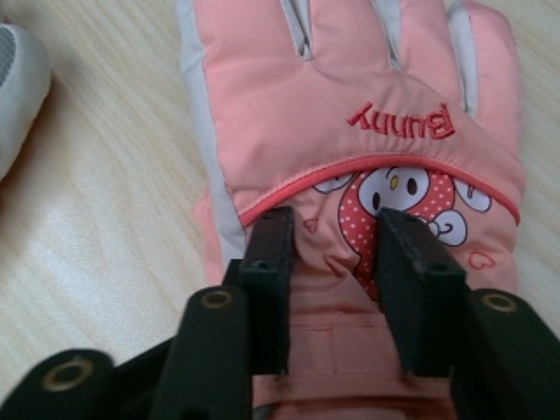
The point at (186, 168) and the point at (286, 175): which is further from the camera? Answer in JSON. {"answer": "point at (186, 168)"}
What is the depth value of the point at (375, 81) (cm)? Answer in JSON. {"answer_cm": 9.7}
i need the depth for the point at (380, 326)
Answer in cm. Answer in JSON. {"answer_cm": 9.1}
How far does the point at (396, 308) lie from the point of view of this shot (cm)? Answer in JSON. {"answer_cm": 8.3}
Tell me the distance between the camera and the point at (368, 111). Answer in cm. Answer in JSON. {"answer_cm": 9.5}
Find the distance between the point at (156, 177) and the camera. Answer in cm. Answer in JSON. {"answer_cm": 14.3}
